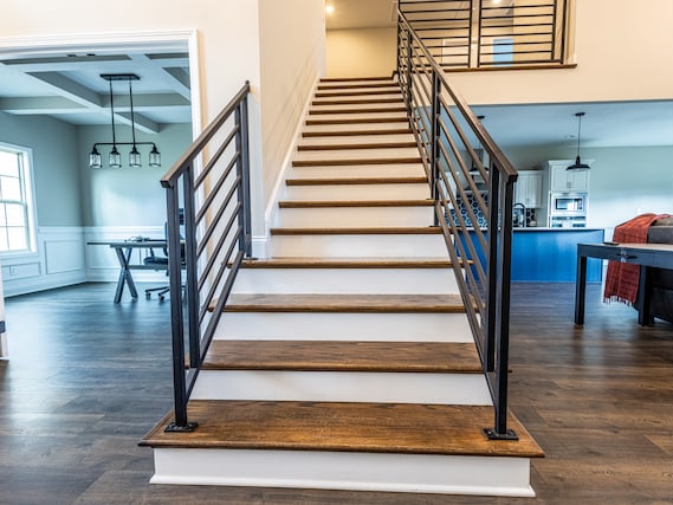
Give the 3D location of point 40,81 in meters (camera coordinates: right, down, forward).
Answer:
(-3.26, -1.89, 4.35)

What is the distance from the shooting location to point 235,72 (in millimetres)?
2206

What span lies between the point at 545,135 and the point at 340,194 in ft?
18.5

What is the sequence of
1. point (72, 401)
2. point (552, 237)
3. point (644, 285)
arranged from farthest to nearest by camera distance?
point (552, 237) → point (644, 285) → point (72, 401)

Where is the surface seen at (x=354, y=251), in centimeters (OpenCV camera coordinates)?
(11, -1, 238)

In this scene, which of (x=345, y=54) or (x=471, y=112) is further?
(x=345, y=54)

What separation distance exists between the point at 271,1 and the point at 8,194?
5424 mm

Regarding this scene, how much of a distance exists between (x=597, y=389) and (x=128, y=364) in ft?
9.36

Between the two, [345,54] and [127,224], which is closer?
[127,224]

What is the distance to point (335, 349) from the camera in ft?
5.66

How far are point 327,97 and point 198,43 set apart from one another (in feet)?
8.41

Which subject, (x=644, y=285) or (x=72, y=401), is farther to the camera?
(x=644, y=285)

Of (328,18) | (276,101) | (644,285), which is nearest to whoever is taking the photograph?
(276,101)

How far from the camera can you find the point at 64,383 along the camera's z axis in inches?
91.1

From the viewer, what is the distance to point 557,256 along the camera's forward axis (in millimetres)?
6013

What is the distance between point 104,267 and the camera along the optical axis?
670 centimetres

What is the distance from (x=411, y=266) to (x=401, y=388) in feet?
2.28

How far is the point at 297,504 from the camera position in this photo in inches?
50.3

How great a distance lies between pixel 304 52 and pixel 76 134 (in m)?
4.89

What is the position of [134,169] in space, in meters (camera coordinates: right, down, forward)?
(-3.39, -1.39, 6.59)

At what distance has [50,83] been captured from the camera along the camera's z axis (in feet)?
14.6

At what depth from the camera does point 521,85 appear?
4034mm

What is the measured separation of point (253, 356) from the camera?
1.66 m
